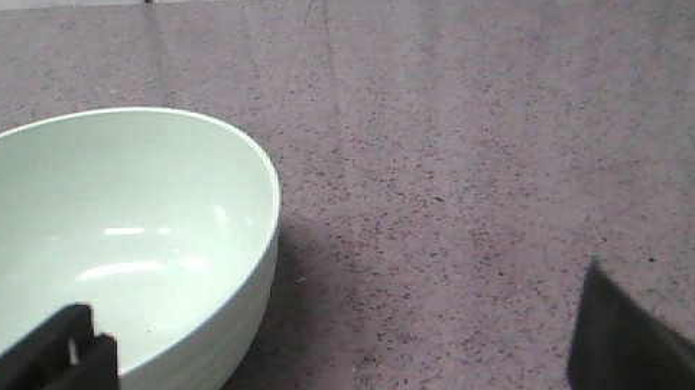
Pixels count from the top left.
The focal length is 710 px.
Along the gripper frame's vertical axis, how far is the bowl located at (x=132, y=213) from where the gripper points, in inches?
4.2 inches down

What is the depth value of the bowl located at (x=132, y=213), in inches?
Around 16.3 inches

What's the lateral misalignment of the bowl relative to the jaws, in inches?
4.6 inches left

